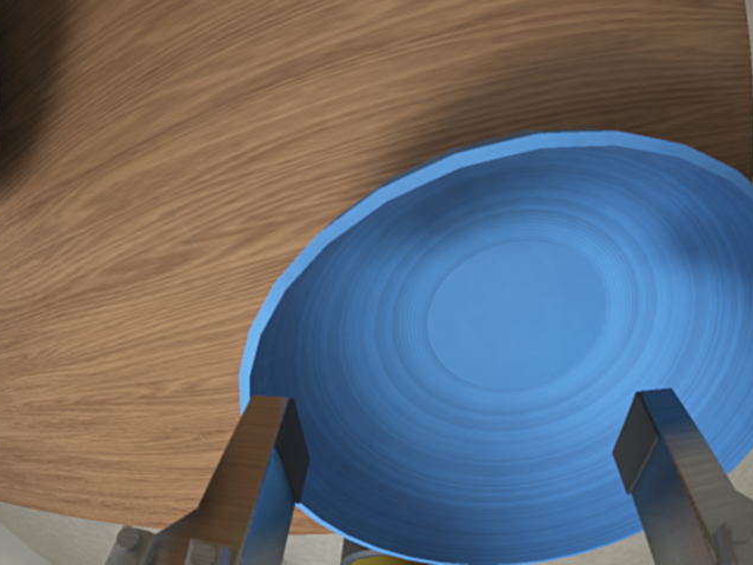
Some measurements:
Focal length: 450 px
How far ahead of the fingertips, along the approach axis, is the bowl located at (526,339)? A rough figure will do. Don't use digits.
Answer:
nine centimetres
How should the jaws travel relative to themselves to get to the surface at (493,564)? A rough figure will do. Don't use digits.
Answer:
three centimetres right, twelve centimetres down and two centimetres forward
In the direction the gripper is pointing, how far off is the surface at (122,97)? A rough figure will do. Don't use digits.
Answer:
nine centimetres
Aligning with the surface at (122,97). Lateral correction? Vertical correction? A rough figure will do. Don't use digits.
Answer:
thirteen centimetres left and seven centimetres up
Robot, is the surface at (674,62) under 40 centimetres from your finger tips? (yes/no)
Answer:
yes
